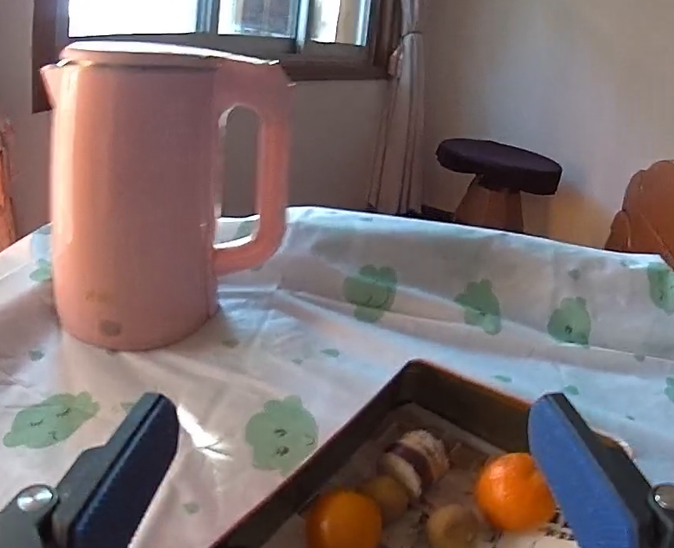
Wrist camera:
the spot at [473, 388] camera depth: 0.27 metres
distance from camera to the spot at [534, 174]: 1.93 metres
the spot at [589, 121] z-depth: 2.12 metres
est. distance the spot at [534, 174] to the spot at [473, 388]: 1.90 metres
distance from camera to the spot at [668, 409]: 0.32 metres
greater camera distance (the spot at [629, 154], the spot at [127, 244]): The spot at [629, 154]
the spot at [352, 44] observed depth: 2.04 metres
